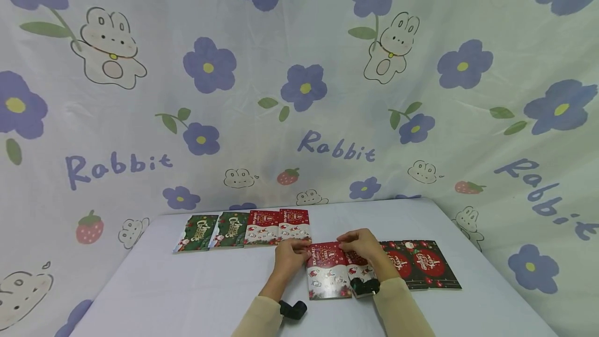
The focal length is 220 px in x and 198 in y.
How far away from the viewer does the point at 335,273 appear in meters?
0.549

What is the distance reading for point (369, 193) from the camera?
803 millimetres

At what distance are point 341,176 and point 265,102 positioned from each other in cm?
35.9

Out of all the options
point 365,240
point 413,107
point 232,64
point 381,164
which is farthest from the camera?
point 381,164

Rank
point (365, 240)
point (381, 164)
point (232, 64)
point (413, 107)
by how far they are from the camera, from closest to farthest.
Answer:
1. point (232, 64)
2. point (365, 240)
3. point (413, 107)
4. point (381, 164)

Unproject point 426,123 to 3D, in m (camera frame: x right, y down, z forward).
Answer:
(0.350, -0.147, 0.649)

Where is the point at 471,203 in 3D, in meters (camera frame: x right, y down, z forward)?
(0.512, 0.125, 0.688)

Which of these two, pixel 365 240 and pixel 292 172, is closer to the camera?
pixel 365 240

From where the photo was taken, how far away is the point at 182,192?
2.347ft

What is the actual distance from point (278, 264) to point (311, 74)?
502 millimetres

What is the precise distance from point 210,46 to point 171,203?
566mm

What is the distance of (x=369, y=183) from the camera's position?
2.515ft

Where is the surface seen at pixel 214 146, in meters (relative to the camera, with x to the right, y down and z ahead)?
(-0.263, -0.066, 0.610)

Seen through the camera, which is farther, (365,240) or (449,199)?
(449,199)

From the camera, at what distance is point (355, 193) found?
2.601 ft

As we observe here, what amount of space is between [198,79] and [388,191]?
711mm

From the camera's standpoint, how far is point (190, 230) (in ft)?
2.241

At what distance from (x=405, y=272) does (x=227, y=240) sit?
1.639 ft

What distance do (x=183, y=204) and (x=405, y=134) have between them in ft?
2.537

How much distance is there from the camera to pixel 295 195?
2.517ft

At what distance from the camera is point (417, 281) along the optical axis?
0.538m

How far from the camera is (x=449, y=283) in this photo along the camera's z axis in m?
0.536

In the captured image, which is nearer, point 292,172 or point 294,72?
point 294,72
